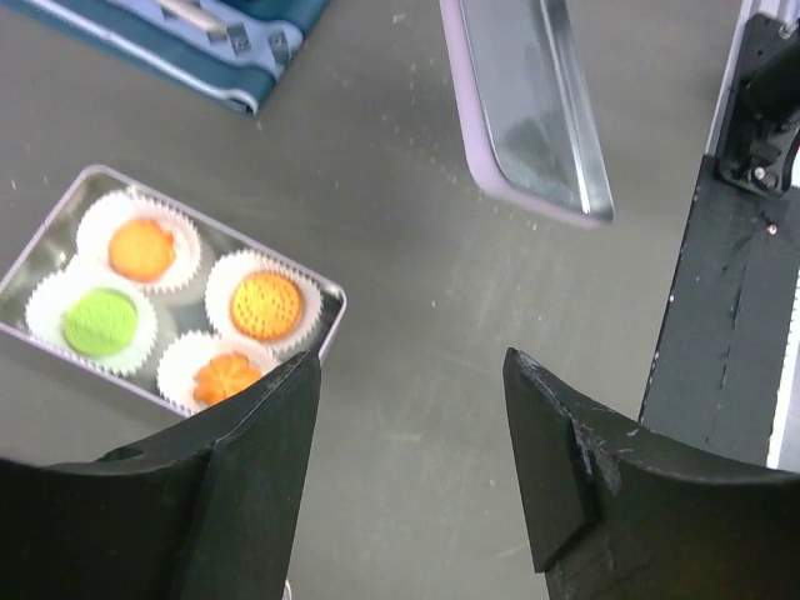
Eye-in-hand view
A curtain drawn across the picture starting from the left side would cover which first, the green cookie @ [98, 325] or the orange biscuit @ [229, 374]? the green cookie
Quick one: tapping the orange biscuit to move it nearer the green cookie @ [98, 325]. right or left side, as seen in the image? right
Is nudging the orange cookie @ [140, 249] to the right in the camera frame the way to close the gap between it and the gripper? yes
